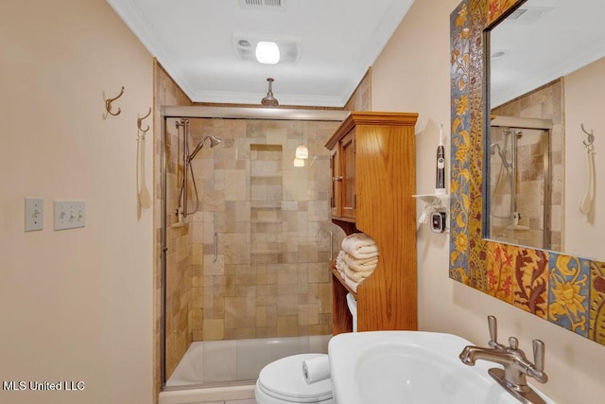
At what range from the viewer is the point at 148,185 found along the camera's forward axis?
74.5 inches

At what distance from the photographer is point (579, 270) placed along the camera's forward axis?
623 millimetres

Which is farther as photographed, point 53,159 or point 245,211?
point 245,211

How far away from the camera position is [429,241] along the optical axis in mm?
1274

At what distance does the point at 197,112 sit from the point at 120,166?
0.79 m

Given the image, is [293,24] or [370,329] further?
[293,24]

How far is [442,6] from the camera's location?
117 centimetres

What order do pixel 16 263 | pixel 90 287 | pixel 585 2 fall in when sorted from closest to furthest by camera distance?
1. pixel 585 2
2. pixel 16 263
3. pixel 90 287

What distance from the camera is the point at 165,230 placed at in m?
2.12

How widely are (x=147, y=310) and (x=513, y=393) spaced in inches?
76.1

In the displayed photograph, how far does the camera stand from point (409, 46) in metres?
1.47

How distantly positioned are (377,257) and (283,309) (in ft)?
4.94

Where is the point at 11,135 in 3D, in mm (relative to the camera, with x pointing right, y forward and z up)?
(-907, 902, 206)

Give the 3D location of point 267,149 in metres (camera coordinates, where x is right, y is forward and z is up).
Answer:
(-0.31, 2.52, 0.46)

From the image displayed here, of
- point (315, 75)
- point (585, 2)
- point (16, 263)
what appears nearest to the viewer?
point (585, 2)

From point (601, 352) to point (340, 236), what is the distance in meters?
1.99

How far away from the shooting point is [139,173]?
5.74 feet

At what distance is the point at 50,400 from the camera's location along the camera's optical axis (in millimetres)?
1062

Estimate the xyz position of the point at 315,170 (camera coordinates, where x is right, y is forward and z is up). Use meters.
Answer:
(0.11, 2.59, 0.28)

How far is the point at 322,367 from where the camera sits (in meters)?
1.14

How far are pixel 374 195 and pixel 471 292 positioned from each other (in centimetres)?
53

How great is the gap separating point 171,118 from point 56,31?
3.57 ft
